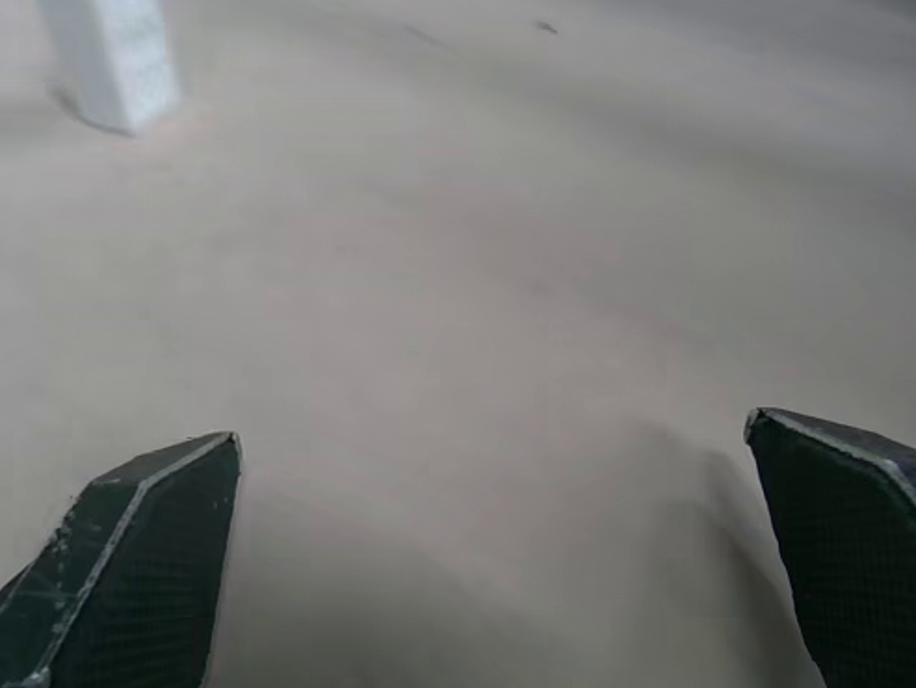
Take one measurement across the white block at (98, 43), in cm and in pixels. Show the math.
Physical span: about 2.5 cm
Opposite edges: (56, 53), (163, 30)
Apparent span = sqrt((163 - 56)^2 + (53 - 30)^2) = 109 px
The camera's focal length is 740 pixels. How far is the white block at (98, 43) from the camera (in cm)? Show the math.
Distance = focal length * physical span / apparent span = 740 * 2.5 / 109 = 17.0 cm
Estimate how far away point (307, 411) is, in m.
0.12
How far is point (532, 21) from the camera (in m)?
0.20
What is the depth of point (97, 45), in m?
0.16
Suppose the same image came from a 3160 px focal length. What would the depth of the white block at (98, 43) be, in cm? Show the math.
Distance = focal length * physical span / apparent span = 3160 * 2.5 / 109 = 72.5 cm
